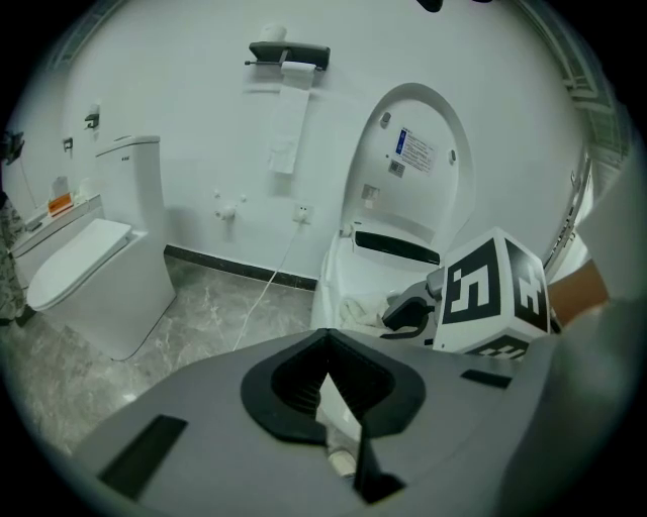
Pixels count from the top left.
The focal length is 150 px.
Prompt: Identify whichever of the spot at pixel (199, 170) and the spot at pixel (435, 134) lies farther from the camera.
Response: The spot at pixel (199, 170).

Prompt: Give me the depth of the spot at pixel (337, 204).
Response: Around 62 cm.

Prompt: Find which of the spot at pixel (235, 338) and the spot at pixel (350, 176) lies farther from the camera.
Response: The spot at pixel (235, 338).

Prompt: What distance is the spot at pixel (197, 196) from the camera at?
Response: Around 60 cm.

